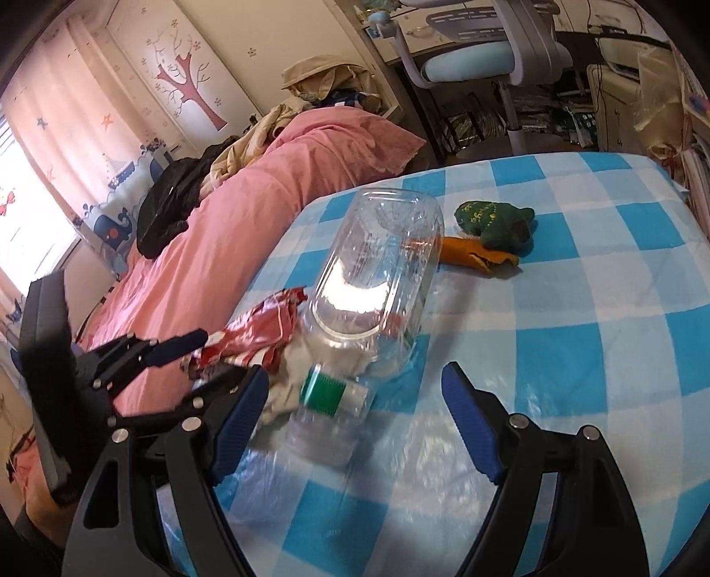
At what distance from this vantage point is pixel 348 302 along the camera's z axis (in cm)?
15.4

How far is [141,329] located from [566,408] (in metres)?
0.51

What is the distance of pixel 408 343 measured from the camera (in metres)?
0.15

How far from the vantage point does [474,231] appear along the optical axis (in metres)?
0.20

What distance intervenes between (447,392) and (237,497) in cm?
18.4

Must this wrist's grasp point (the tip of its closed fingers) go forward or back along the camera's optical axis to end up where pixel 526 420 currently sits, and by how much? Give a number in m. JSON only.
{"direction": "back", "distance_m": 0.058}

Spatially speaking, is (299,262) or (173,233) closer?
(299,262)

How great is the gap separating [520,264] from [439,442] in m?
0.14

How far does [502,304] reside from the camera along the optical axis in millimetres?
168

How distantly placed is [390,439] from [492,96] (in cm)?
172.5

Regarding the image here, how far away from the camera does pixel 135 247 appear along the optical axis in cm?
104.0

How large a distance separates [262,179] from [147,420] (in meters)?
0.50

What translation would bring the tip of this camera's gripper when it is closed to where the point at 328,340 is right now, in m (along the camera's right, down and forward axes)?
(-0.015, -0.014, 0.019)

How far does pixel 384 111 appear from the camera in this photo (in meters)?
0.88

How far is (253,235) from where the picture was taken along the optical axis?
0.39 m

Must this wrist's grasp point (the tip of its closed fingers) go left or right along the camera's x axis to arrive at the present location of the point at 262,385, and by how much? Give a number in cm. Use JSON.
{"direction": "left", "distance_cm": 4.2}

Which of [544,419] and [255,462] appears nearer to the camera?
[544,419]

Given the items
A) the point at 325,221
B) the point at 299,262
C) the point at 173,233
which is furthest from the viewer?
the point at 173,233

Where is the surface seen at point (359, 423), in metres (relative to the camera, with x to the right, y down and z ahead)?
(0.003, 0.072, 0.146)

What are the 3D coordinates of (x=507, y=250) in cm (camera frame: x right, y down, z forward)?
(11.7, -3.7, 18.4)

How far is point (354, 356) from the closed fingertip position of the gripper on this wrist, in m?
0.02

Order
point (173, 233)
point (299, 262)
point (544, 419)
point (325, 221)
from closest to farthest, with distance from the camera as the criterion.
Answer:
1. point (544, 419)
2. point (299, 262)
3. point (325, 221)
4. point (173, 233)

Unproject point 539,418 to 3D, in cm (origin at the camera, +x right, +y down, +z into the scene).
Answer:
(10.0, 6.5, 11.1)

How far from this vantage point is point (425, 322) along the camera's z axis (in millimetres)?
192

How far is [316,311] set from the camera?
158mm

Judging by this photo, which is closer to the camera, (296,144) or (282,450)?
(282,450)

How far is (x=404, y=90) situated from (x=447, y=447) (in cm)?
137.8
